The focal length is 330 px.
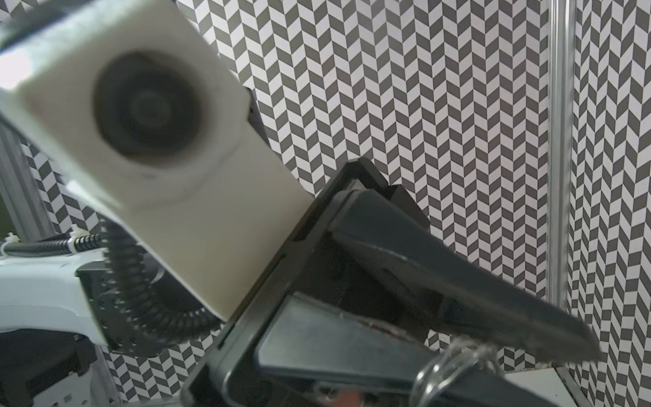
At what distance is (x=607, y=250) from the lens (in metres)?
0.480

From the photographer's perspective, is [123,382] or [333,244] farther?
[123,382]

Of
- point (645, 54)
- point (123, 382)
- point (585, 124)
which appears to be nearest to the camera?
point (645, 54)

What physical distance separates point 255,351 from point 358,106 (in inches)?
22.59

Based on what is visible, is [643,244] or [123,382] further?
[123,382]

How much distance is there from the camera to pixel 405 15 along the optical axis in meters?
0.569

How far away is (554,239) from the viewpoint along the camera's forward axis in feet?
2.012

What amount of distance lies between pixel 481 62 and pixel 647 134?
290 mm

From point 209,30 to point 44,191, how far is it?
45.3 centimetres

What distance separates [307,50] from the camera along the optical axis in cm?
61.6

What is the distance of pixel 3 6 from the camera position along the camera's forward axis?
0.667m

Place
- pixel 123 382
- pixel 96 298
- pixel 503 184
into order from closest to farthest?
pixel 96 298 → pixel 503 184 → pixel 123 382

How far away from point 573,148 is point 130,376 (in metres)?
1.086

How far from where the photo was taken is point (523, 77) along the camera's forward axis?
1.834 ft

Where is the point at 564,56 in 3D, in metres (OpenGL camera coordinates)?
(0.435, 0.250, -0.524)

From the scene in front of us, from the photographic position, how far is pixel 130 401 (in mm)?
886

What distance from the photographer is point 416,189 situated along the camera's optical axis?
2.146ft

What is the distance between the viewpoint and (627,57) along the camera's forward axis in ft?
1.267

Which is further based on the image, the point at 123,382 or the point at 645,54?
the point at 123,382

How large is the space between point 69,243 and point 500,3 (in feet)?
2.186

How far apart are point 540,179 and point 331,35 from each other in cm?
49.1

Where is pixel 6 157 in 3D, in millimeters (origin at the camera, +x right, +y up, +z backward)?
(-579, 82, -709)

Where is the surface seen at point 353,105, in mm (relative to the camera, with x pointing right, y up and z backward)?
(59, 177, -628)
